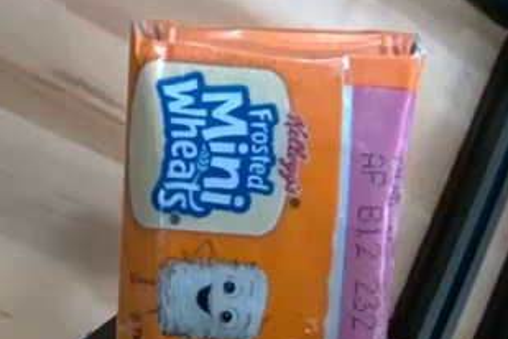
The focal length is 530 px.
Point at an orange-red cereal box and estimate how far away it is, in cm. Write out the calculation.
Pixel: (254, 270)
Edges: (120, 269), (387, 282)
Size in pixels = √((387 − 120)² + (282 − 269)²) = 267 px
True size ≈ 3.6 cm
Depth = focal length × true size / size in pixels = 530 × 3.6 / 267 = 7.1 cm
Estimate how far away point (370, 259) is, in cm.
7.1
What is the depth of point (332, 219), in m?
0.07
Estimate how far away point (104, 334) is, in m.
0.09
